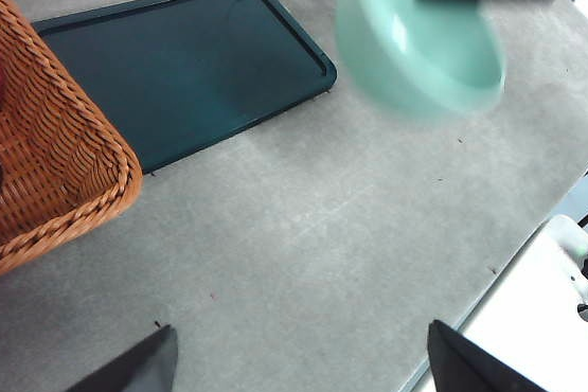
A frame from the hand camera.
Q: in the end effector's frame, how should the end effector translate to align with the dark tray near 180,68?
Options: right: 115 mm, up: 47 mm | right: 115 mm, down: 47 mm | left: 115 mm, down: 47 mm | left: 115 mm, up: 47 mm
left: 115 mm, up: 47 mm
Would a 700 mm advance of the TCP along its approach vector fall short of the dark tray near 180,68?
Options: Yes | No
No
